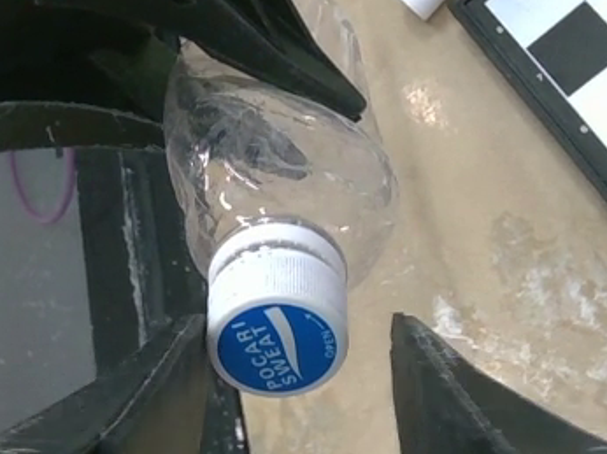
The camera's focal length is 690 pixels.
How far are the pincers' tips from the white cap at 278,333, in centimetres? 1.3 cm
